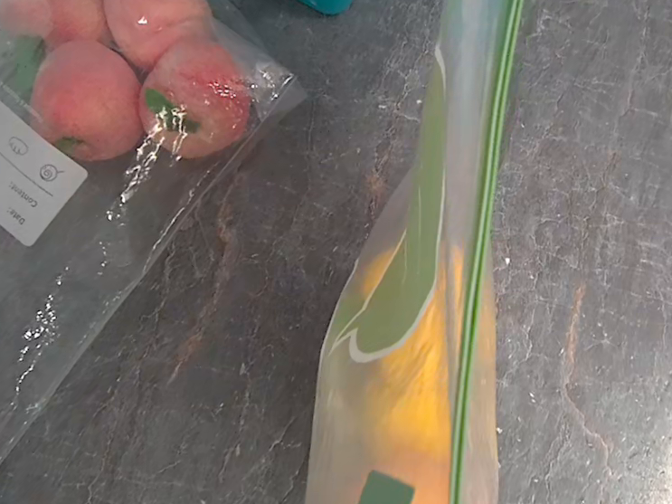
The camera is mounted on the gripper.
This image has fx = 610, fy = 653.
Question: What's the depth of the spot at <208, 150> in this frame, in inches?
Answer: ~17.8 in

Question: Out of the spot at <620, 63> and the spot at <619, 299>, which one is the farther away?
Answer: The spot at <620, 63>

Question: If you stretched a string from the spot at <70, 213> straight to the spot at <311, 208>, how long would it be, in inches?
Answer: ~6.5 in

